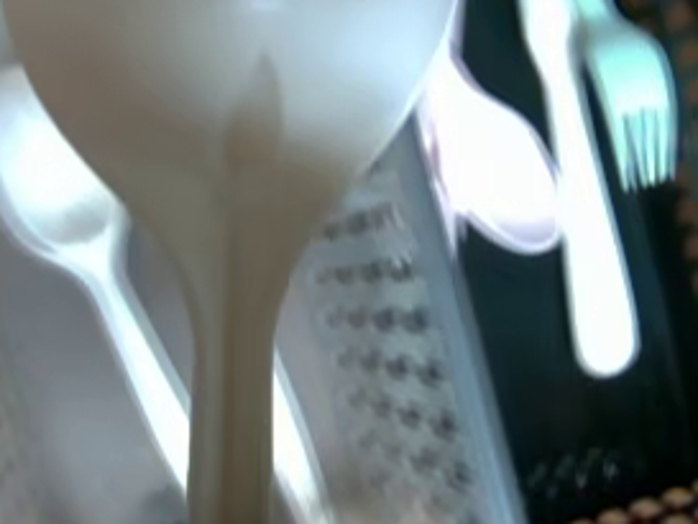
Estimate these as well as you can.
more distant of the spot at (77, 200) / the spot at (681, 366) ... the spot at (681, 366)
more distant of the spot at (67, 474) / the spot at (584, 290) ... the spot at (584, 290)
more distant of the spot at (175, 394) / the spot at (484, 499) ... the spot at (175, 394)
